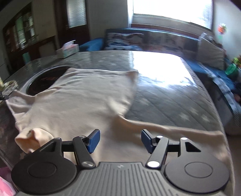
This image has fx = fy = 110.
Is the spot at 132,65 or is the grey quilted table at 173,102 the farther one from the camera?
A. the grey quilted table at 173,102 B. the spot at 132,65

B

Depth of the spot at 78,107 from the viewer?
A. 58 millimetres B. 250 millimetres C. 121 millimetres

B

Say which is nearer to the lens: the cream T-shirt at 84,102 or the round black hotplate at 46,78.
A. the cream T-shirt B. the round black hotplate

A

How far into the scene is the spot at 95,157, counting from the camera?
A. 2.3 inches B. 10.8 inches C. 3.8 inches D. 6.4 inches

D

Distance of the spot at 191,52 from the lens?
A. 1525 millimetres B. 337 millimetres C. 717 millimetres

A

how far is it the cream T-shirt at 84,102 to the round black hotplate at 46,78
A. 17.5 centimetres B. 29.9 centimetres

B

